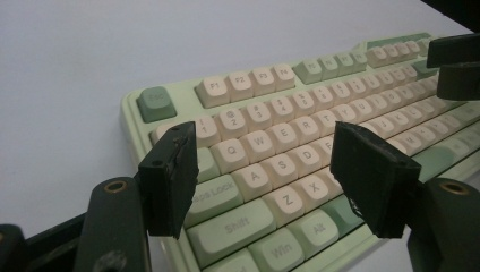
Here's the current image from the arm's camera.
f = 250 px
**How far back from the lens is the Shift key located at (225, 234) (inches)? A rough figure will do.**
4 inches.

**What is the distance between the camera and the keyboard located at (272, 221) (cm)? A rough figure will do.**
12 centimeters.

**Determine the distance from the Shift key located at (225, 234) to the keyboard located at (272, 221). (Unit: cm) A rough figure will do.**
2 centimeters.

